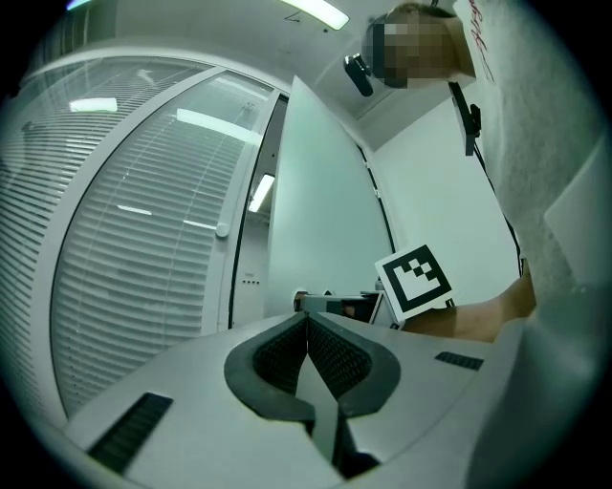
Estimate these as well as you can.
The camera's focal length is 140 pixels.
depth to point 204,171 (centimetres) ... 33
d(the door near 325,220, point 223,196) (centimetres) ... 36
the door near 325,220 depth estimate (centimetres) ... 55
direct distance point 411,250–point 241,117 (centimetres) ... 74
